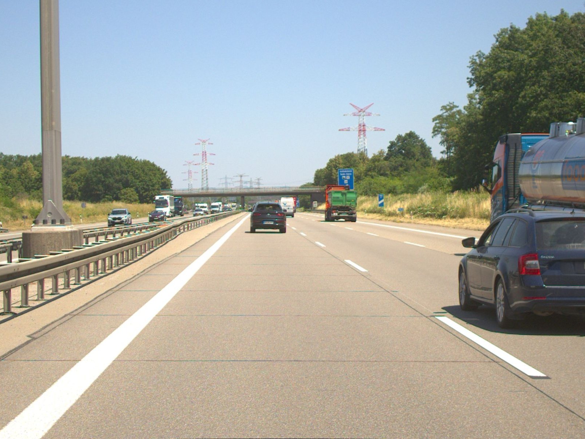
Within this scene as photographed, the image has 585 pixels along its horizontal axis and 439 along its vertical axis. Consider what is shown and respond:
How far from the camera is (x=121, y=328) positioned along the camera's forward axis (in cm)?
1524

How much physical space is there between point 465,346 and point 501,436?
209 inches

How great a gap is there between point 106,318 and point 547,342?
588 centimetres

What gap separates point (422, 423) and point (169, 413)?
6.00 ft

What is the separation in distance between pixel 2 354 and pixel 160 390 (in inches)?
109

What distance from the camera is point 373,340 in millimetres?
14208

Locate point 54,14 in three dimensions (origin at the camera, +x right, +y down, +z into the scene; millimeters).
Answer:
(-5109, -4359, 26772)

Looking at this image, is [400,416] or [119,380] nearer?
[400,416]

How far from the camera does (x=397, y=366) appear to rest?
38.9 ft

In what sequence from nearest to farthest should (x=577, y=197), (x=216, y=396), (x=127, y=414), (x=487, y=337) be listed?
(x=127, y=414), (x=216, y=396), (x=487, y=337), (x=577, y=197)

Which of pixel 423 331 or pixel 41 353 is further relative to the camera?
pixel 423 331

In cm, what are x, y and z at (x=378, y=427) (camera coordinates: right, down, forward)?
(59, 143, 869)

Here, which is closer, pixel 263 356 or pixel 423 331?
pixel 263 356

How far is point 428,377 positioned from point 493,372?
2.48 ft

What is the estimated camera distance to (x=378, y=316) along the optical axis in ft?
56.4

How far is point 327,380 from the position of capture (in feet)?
36.0

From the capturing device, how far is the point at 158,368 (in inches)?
451

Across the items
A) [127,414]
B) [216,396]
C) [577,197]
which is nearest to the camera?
[127,414]

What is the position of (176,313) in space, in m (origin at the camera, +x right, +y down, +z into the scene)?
(-1.62, 1.30, 17.41)

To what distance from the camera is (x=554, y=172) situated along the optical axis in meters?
32.7

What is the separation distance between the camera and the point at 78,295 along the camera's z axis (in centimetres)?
2048

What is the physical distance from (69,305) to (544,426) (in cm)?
1129

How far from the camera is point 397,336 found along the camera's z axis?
14.6 metres
